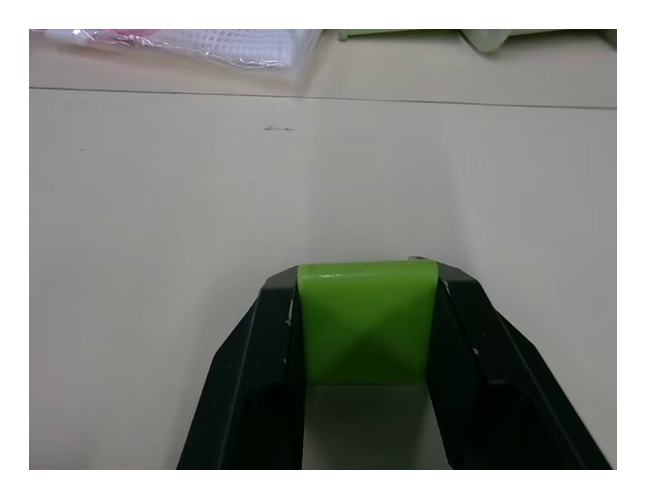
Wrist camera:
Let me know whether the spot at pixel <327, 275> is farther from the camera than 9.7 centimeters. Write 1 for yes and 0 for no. 0
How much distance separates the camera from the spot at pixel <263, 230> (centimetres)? 11.9 centimeters.
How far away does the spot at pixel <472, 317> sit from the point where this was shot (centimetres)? 6.4 centimeters.
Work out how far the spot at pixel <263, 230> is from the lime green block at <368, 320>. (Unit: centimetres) 5.6 centimeters.
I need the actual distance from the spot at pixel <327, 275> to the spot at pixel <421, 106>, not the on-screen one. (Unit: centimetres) 11.5 centimeters.
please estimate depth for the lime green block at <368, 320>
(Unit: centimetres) 7.7 centimeters.
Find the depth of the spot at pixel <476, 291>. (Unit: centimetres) 7.0 centimeters.
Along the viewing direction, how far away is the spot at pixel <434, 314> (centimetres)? 7.6 centimeters.
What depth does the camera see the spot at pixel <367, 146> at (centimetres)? 14.3 centimeters.
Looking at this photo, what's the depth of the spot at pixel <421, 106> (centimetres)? 15.8 centimeters.
